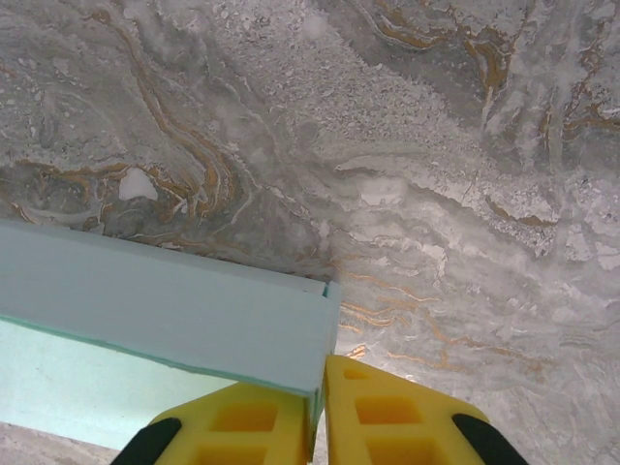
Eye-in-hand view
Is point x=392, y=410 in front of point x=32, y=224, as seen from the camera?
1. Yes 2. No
1
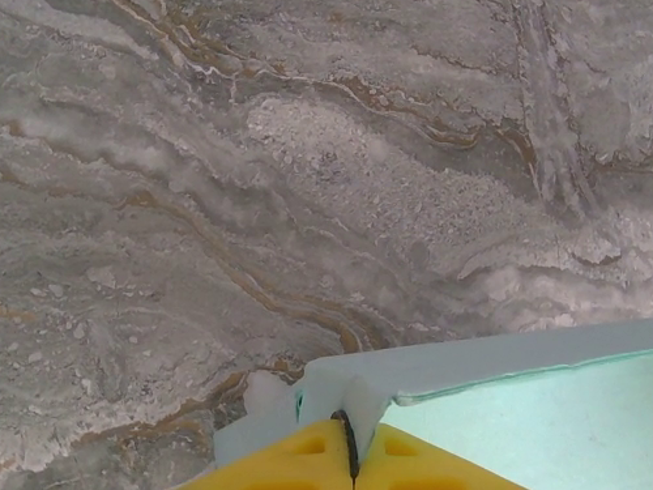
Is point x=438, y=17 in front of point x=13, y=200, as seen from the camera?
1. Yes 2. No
2
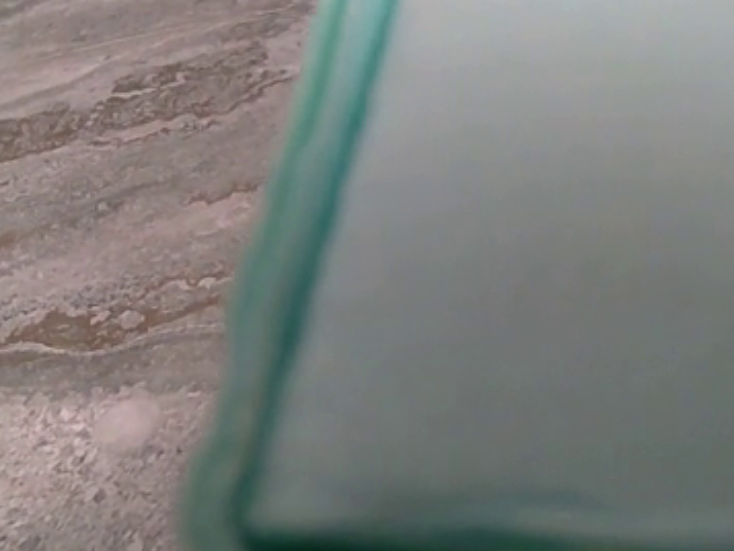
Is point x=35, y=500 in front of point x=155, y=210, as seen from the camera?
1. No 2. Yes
2
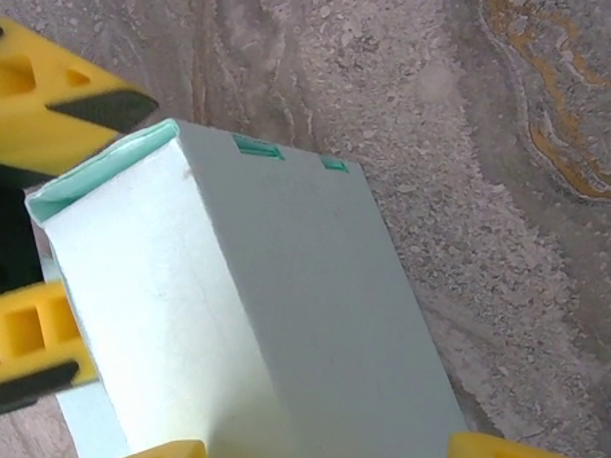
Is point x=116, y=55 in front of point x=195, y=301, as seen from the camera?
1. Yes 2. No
2
